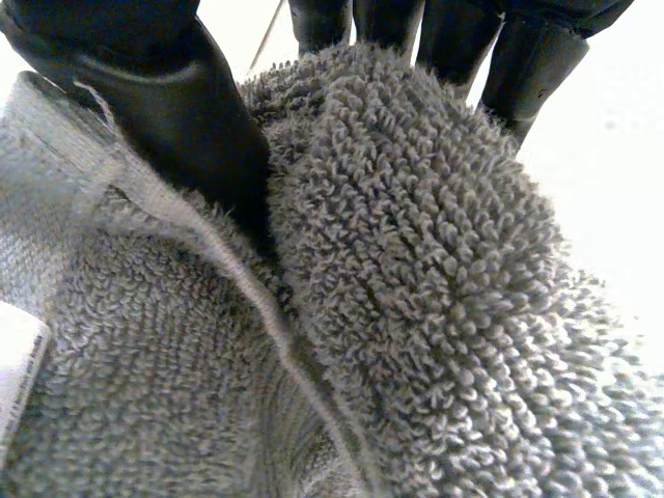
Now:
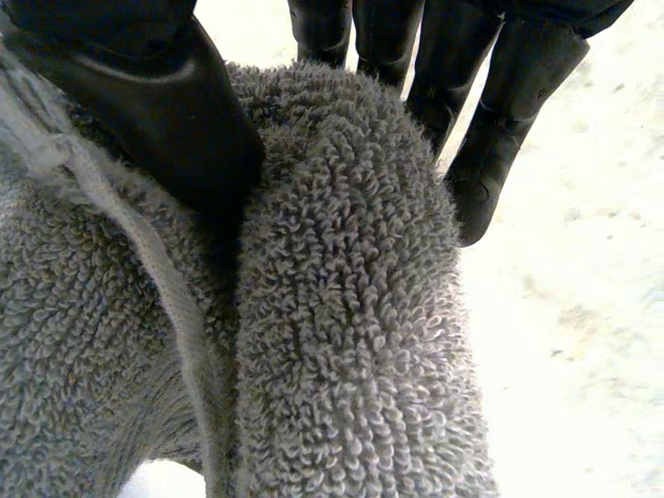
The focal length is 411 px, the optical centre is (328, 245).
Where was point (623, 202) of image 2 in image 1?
out of view
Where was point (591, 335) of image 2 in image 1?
out of view
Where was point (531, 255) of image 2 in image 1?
out of view
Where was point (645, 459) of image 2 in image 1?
out of view
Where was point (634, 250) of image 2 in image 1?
out of view
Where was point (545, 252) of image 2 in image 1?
out of view
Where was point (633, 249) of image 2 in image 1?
out of view
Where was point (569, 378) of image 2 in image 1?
out of view
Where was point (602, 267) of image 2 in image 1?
out of view
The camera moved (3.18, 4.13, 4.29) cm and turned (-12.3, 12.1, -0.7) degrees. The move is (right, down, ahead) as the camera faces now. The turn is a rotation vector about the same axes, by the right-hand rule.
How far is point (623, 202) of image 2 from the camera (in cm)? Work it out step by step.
Same point in image 1: out of view, so can't triangulate
Estimated depth ≈ 49.0 cm
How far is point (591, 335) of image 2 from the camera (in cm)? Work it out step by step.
Same point in image 1: out of view, so can't triangulate
Estimated depth ≈ 52.3 cm
